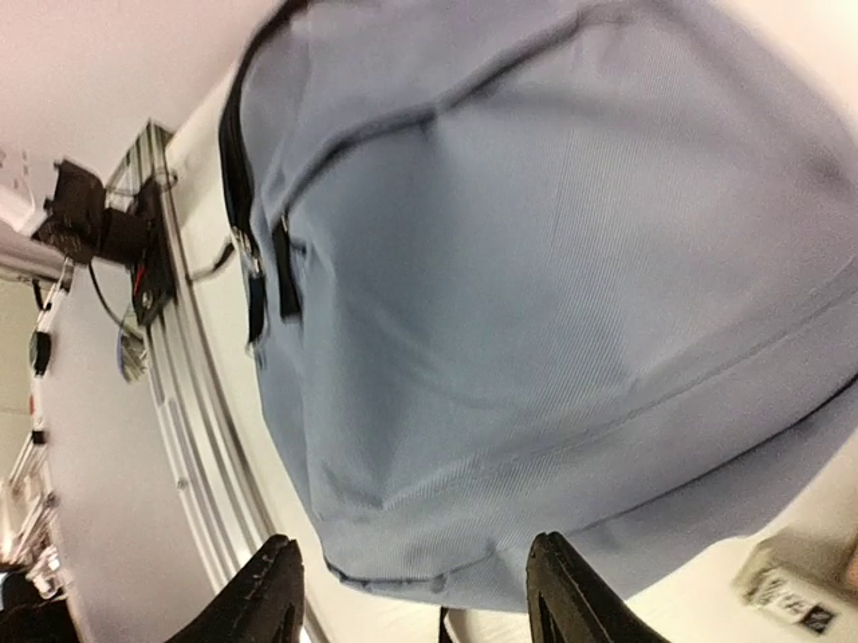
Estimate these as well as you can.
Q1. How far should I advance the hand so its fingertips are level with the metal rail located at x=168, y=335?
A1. 0.309 metres.

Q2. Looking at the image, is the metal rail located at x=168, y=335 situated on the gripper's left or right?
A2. Left.

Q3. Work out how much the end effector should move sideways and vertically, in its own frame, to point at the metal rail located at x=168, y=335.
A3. 0.255 metres to the left / 0.111 metres down.

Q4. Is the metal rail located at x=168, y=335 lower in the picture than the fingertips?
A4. No.

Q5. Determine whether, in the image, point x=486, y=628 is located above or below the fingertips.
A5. Below.

